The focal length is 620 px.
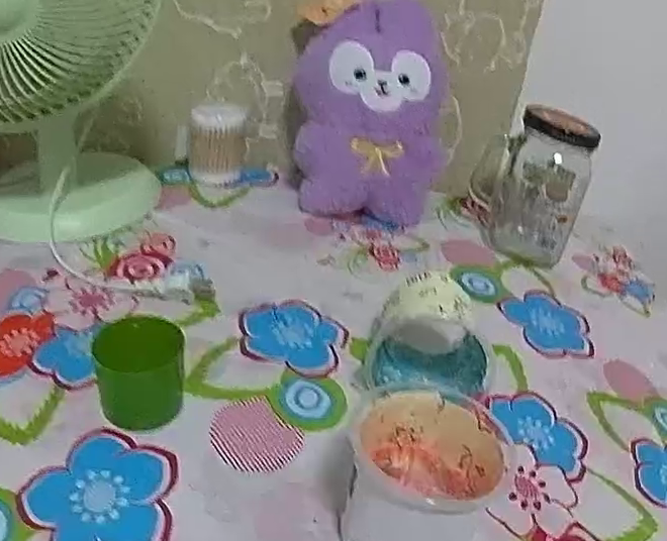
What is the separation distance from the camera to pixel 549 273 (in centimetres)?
57.8

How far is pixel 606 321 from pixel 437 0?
351 millimetres

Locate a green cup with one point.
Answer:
[138,371]

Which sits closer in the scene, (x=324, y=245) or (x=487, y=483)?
(x=487, y=483)

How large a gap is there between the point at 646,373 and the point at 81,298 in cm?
45.0

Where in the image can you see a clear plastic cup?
(421, 479)

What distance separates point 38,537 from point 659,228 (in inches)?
30.44

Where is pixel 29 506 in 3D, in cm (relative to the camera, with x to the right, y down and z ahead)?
(-15.7, 11.4, 27.5)

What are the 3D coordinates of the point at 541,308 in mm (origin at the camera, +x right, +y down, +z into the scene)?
(178, 25, 518)

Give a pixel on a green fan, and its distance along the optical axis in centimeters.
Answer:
(22,61), 37.7 centimeters

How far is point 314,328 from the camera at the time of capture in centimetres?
43.6

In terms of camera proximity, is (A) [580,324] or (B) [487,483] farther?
(A) [580,324]

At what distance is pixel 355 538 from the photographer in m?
0.270

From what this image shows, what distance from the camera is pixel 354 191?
22.54 inches

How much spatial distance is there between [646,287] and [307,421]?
0.438m

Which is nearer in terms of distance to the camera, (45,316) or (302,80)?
(45,316)

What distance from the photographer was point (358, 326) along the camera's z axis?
1.466ft

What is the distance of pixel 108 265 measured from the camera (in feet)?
1.553

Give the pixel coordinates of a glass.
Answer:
(426, 343)

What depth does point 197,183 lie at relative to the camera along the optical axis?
2.032 ft

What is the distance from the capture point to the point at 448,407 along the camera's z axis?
29.5cm
